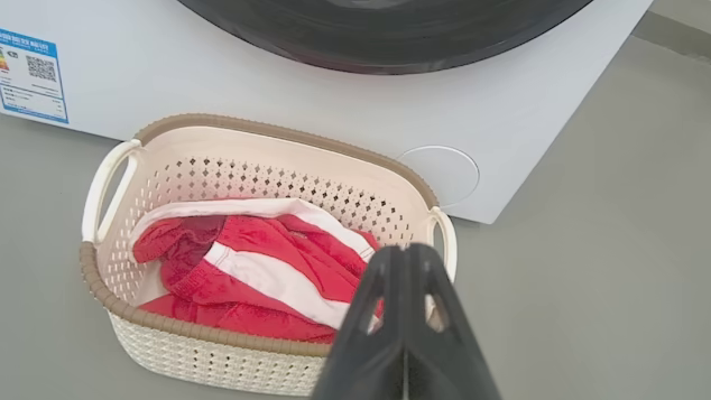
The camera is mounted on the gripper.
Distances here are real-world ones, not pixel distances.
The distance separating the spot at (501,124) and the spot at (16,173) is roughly 50.5 cm.
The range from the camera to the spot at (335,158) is 57.1 cm.
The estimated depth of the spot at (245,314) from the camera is 47.8 cm.
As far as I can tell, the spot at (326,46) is 47.8 cm from the camera.
